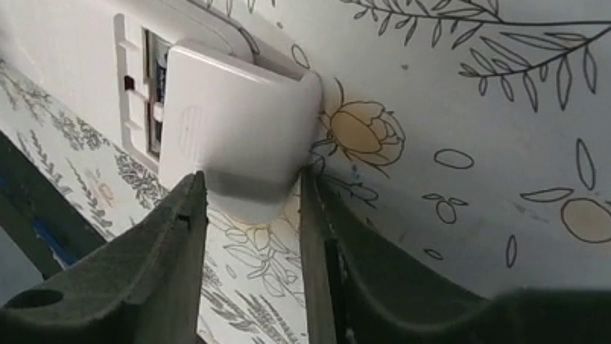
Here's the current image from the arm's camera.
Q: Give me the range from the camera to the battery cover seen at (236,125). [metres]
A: ~0.139 m
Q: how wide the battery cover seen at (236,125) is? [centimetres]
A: ~3.8 cm
